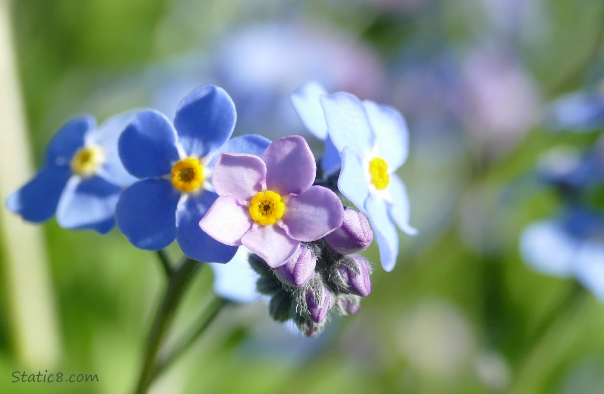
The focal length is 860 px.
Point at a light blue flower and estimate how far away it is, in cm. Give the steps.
Pixel: (362, 158)
Edges: (315, 82), (395, 263)
Size in the image = √((395 - 315)² + (263 - 82)²) = 198 px
Physical size ≈ 1.2 cm
Distance = focal length × physical size / size in the image = 860 × 1.2 / 198 = 5.2 cm
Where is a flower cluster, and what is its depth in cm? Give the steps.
Pixel: (239, 192)
Edges: (40, 171), (408, 213)
Size in the image = √((408 - 40)² + (213 - 171)²) = 370 px
Physical size ≈ 2.1 cm
Distance = focal length × physical size / size in the image = 860 × 2.1 / 370 = 4.9 cm
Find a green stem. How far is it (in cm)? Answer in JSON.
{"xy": [190, 337], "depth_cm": 5.6}
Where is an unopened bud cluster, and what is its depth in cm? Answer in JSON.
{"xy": [319, 277], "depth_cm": 5.0}
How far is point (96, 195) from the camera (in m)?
0.054
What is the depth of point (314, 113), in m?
0.052
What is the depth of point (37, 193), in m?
0.055
